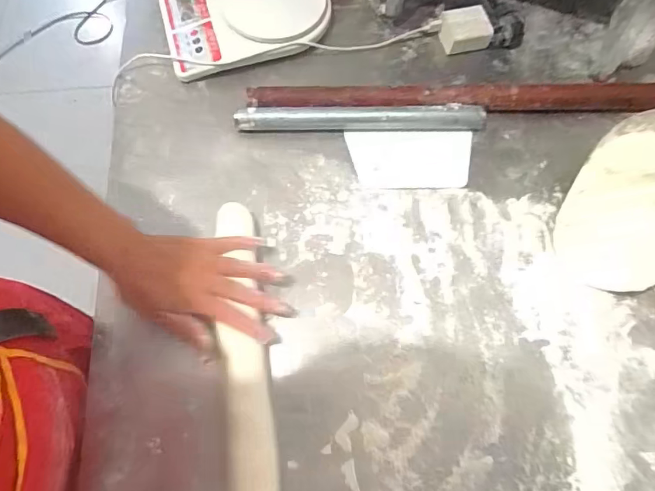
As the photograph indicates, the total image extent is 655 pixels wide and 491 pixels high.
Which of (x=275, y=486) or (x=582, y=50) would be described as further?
(x=582, y=50)

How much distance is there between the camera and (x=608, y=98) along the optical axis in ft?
1.886

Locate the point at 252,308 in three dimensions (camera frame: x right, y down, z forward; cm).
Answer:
(-7.4, 6.1, 43.9)

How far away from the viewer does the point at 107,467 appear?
16.28 inches

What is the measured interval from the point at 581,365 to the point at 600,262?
11.0 cm

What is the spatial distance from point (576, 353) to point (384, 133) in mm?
312

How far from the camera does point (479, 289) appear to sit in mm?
495

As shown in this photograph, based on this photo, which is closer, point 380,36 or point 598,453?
point 598,453

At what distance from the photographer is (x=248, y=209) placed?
516mm

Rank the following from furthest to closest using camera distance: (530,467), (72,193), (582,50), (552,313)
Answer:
(582,50) > (552,313) > (530,467) > (72,193)

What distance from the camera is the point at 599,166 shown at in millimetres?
518

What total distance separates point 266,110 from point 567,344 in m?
0.411

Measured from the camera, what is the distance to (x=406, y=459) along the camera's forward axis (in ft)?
1.421

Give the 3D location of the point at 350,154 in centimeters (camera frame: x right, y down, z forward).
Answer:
(2.7, -10.9, 55.0)

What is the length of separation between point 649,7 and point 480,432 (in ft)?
1.564

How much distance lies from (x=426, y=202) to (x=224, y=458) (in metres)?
0.342

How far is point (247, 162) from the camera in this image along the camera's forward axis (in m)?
0.544

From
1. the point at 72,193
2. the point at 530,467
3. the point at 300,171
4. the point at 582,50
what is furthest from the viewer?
the point at 582,50

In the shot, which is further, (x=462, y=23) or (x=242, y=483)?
(x=462, y=23)

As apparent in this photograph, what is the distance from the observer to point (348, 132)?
1.831 ft

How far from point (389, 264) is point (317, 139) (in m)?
0.179

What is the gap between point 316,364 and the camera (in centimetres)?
46.0

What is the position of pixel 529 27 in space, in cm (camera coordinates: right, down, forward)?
(26.6, -29.1, 63.2)
